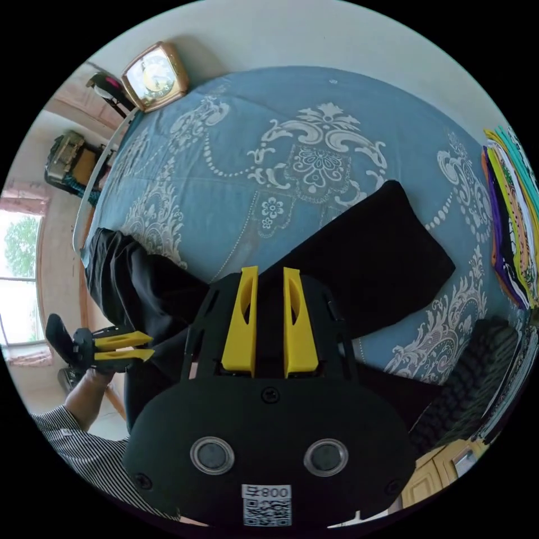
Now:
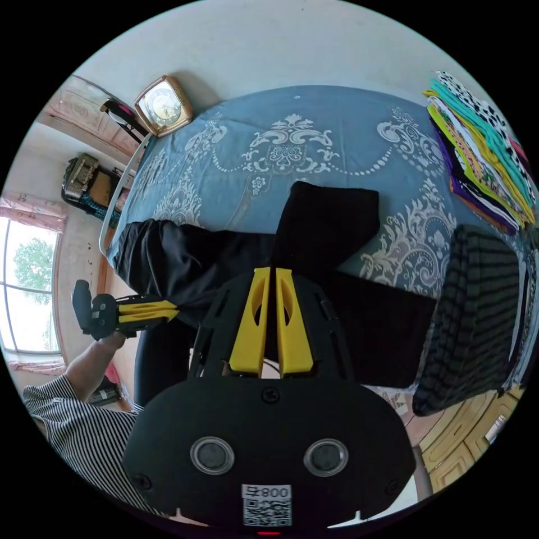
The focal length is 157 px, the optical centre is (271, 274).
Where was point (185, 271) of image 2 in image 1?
[164, 325]
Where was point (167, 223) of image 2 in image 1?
[135, 250]
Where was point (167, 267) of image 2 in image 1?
[142, 311]
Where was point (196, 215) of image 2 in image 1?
[176, 240]
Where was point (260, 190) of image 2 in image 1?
[274, 222]
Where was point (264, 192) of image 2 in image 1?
[280, 228]
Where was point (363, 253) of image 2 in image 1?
[397, 344]
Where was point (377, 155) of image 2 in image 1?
[438, 203]
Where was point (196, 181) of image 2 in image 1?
[179, 183]
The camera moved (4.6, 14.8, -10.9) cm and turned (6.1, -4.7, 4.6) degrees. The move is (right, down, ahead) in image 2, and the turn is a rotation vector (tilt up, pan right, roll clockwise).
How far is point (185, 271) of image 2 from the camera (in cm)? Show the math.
Same point in image 1: (164, 325)
Lens distortion: too large to triangulate
Depth: about 37.0 cm
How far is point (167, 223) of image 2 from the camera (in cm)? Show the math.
Same point in image 1: (135, 250)
Lens distortion: too large to triangulate
Depth: about 37.7 cm
